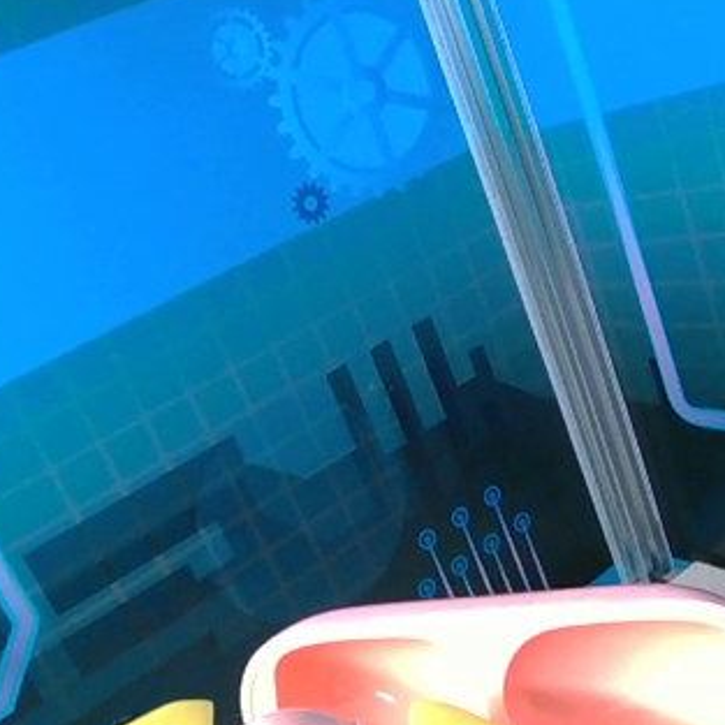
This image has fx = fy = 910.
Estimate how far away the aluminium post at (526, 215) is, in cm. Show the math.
Physical span ≈ 5.6 cm
Endpoints: (496, 226), (562, 204)
Span in pixels = sqrt((562 - 496)^2 + (226 - 204)^2) = 70 px
Depth = focal length * physical span / span in pixels = 910 * 5.6 / 70 = 72.8 cm
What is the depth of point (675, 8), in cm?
58.3
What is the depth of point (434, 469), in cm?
76.9
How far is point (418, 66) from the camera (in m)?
0.718
